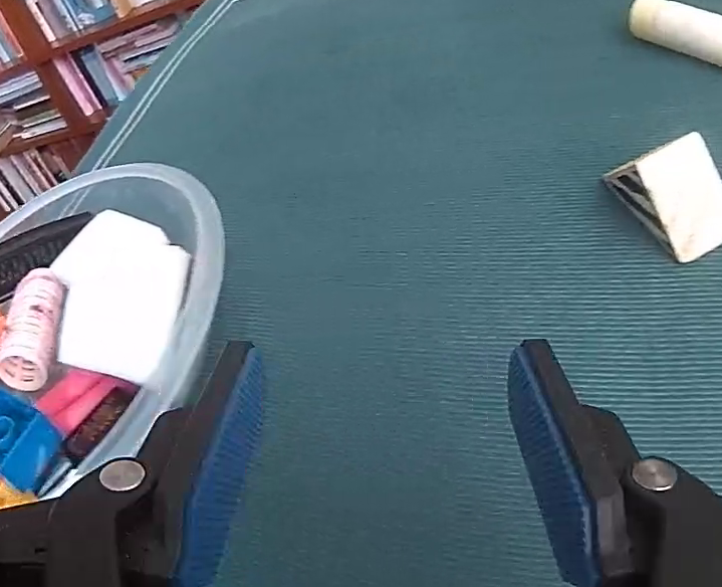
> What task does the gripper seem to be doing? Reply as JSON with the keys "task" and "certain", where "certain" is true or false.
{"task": "moving small objects between the table and a container", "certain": false}
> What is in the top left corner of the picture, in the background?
Shelves of books
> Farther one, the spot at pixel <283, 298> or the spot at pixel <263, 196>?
the spot at pixel <263, 196>
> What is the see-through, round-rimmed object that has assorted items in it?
A plastic tub
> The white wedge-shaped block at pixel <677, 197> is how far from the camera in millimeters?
198 millimeters
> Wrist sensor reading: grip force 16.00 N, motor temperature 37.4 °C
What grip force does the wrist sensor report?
16.00 N
